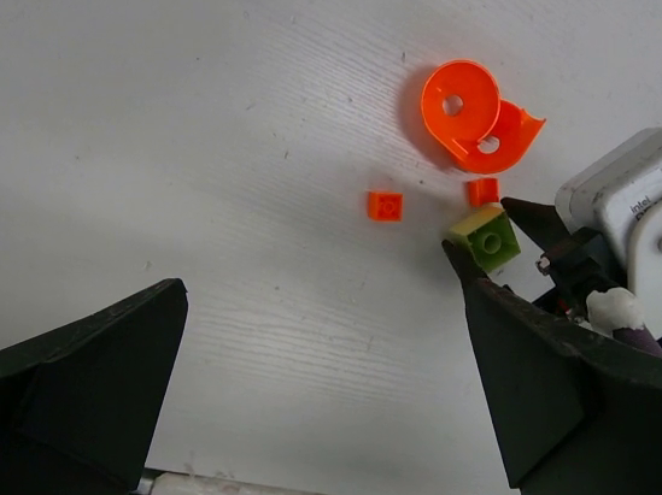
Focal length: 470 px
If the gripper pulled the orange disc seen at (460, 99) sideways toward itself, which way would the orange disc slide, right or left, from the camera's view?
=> Left.
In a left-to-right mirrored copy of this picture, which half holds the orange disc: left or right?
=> Left.
